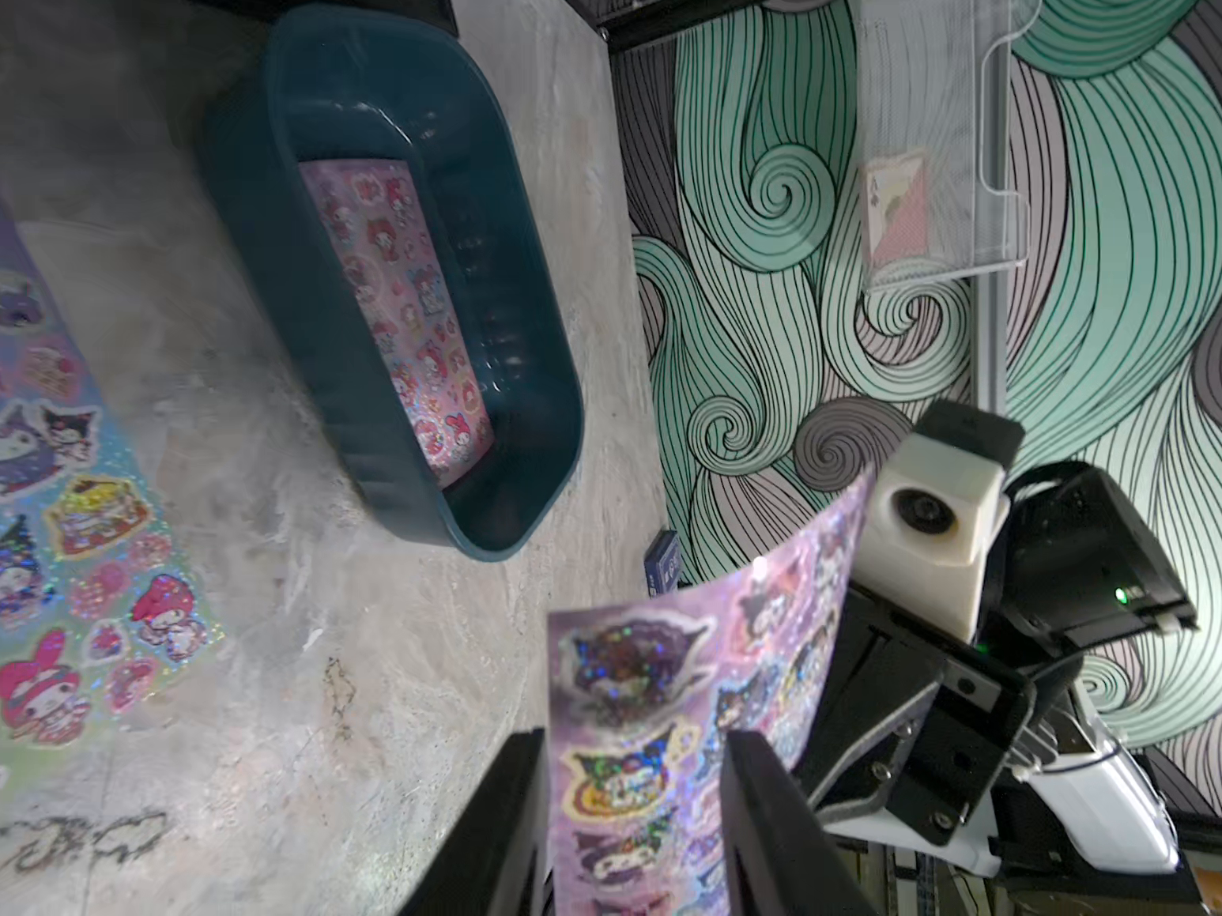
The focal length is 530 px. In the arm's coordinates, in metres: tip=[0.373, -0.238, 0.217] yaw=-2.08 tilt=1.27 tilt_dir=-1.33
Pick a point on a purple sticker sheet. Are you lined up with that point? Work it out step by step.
Purple sticker sheet: pixel (48, 614)
Spot straight below the gripper: (54, 683)
Error right in the picture ~ -0.006 m
Error up in the picture ~ 0.021 m
Picture right, in the arm's axes = (cos(yaw), sin(yaw)) = (cos(-2.08), sin(-2.08)) = (-0.487, -0.873)
Picture up, in the arm's axes = (-sin(yaw), cos(yaw)) = (0.873, -0.487)
Move = error right * picture right + error up * picture up = -0.006 * (-0.487, -0.873) + 0.021 * (0.873, -0.487) = (0.021, -0.005) m
New position = tip + move = (0.373, -0.238) + (0.021, -0.005) = (0.394, -0.243) m
Length of the move = sqrt(0.021**2 + (-0.005)**2) = 0.022 m
Lined up (within 0.02 m)? 0.022 >= 0.02, so no
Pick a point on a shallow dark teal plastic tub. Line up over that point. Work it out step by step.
Shallow dark teal plastic tub: pixel (364, 84)
Spot straight below the gripper: (54, 683)
Error right in the picture ~ 0.058 m
Error up in the picture ~ 0.270 m
Picture right, in the arm's axes = (cos(yaw), sin(yaw)) = (cos(-2.08), sin(-2.08)) = (-0.487, -0.873)
Picture up, in the arm's axes = (-sin(yaw), cos(yaw)) = (0.873, -0.487)
Move = error right * picture right + error up * picture up = 0.058 * (-0.487, -0.873) + 0.270 * (0.873, -0.487) = (0.207, -0.182) m
New position = tip + move = (0.373, -0.238) + (0.207, -0.182) = (0.580, -0.420) m
Length of the move = sqrt(0.207**2 + (-0.182)**2) = 0.276 m
Lined up before moving (within 0.02 m)? 0.276 >= 0.02, so no
